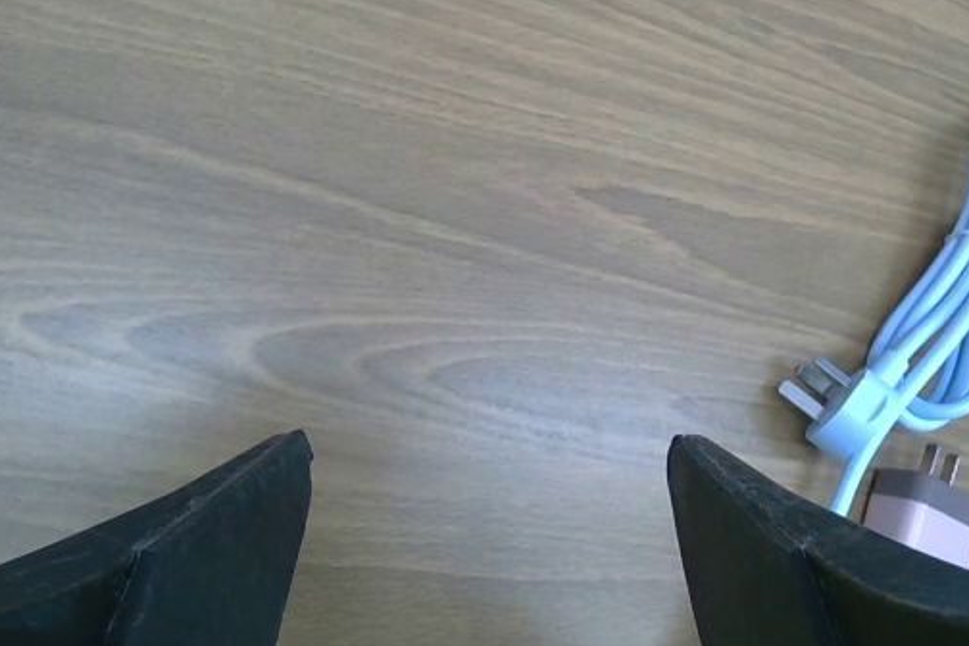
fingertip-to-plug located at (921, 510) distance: 227 mm
